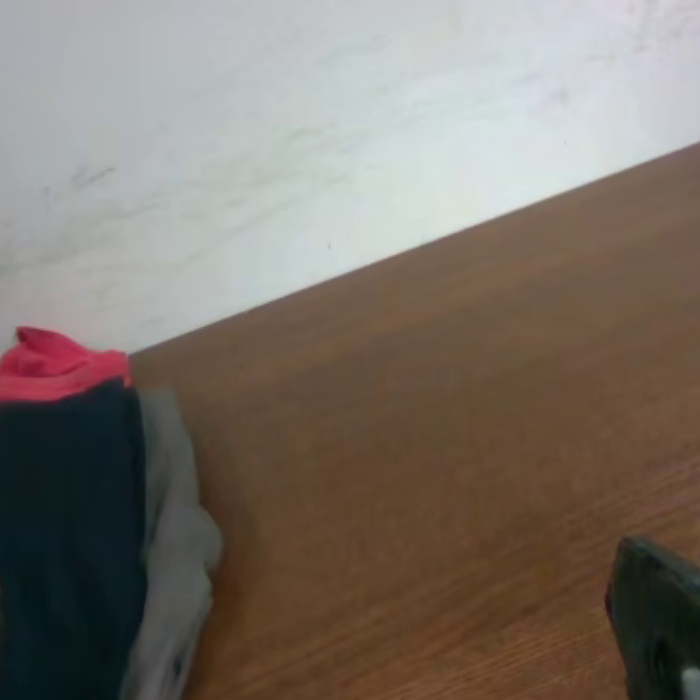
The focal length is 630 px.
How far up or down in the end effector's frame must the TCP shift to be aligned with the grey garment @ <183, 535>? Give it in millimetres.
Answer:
You'd move 160 mm down.
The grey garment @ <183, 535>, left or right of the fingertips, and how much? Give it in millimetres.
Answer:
About 65 mm left, I think.
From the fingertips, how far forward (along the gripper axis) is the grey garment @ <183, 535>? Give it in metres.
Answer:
Close to 0.184 m.
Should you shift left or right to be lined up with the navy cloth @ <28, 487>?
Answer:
I'm going with left.
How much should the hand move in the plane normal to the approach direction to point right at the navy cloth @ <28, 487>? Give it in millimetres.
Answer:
It's 165 mm left and 162 mm down.
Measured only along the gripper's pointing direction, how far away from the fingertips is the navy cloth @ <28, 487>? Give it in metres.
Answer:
The navy cloth @ <28, 487>: 0.226 m.
